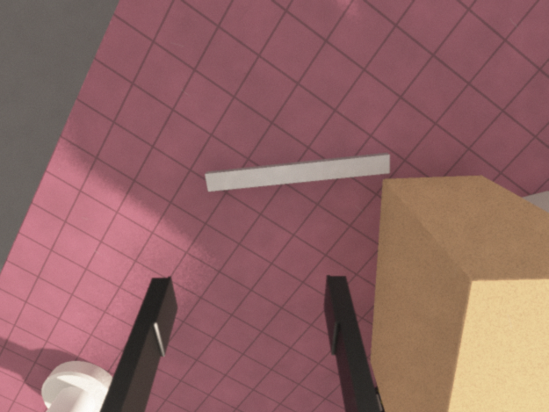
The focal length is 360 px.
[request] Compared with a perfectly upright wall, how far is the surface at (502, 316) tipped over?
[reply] ~90 degrees
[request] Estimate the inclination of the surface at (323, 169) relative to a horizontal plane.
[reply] ~0 degrees
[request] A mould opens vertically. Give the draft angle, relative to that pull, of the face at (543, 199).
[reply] ~0 degrees
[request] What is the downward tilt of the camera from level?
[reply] ~69 degrees
